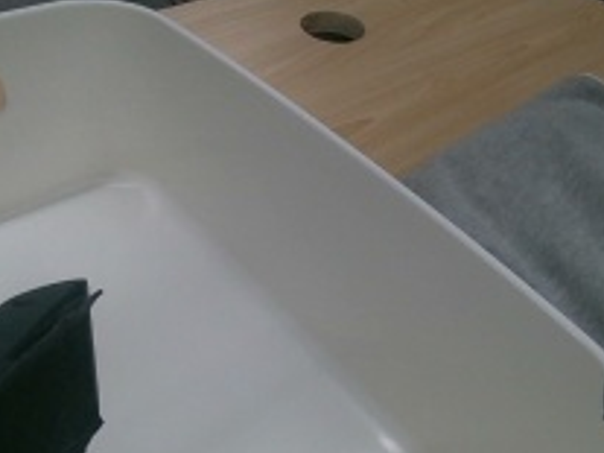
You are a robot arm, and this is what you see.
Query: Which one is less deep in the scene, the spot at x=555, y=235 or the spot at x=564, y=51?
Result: the spot at x=555, y=235
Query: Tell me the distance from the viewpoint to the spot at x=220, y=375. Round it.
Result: 0.26 meters
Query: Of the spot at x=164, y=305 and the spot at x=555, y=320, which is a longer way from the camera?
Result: the spot at x=164, y=305
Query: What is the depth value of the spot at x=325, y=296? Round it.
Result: 0.26 meters
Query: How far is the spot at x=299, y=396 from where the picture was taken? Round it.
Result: 0.25 meters
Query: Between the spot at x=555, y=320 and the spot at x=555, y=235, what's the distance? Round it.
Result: 0.12 meters
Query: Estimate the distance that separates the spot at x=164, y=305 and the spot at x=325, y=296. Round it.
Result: 0.08 meters
